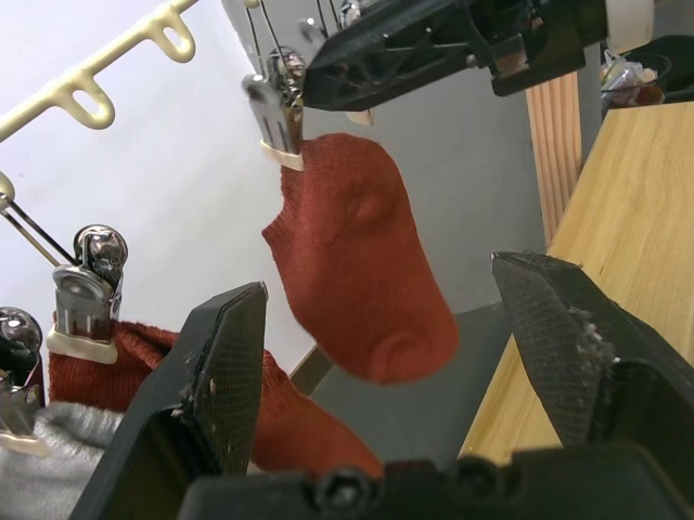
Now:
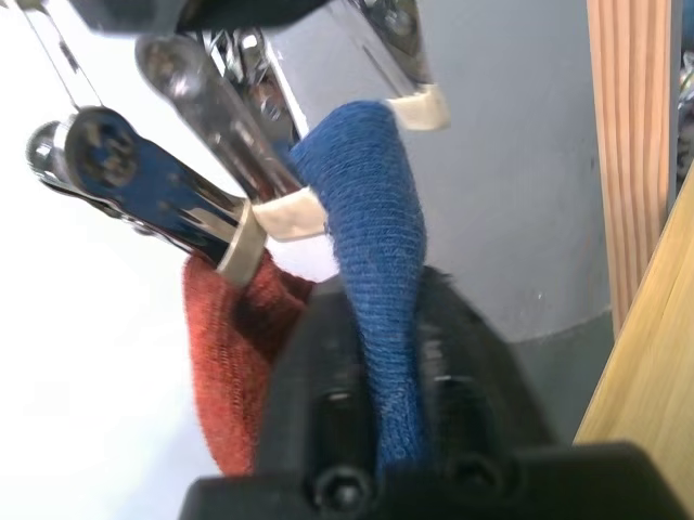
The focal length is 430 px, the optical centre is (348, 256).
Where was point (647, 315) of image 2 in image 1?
[567, 235]
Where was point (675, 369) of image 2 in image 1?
[584, 266]
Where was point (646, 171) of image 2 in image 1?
[565, 137]
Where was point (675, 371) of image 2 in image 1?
[584, 267]
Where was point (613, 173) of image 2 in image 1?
[541, 140]
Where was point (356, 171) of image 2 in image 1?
moved
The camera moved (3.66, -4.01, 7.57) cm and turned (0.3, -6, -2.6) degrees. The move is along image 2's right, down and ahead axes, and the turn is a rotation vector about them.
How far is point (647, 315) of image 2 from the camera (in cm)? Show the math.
Match in image 1: (567, 235)
Lens distortion: small
With the camera's turn undone = (567, 235) rotated by (-0.3, 6, 2.6) degrees = (628, 248)
Parallax in y = 248 - 315 = -67 px
Pixels from centre = 248 - 256 = -8 px
Depth = (focal length * move down - pixels from centre * move ahead) / parallax = (430 * (-4.01) - (-8) * 7.57) / (-67) = (-1724.3 - (-60.56)) / (-67) = -1663.74 / (-67) = 24.8 cm
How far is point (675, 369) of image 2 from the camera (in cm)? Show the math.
Match in image 1: (584, 266)
Lens distortion: small
With the camera's turn undone = (584, 266) rotated by (-0.3, 6, 2.6) degrees = (646, 281)
Parallax in y = 281 - 369 = -88 px
Pixels from centre = 281 - 256 = 25 px
Depth = (focal length * move down - pixels from centre * move ahead) / parallax = (430 * (-4.01) - 25 * 7.57) / (-88) = (-1724.3 - 189.25) / (-88) = -1913.55 / (-88) = 21.7 cm
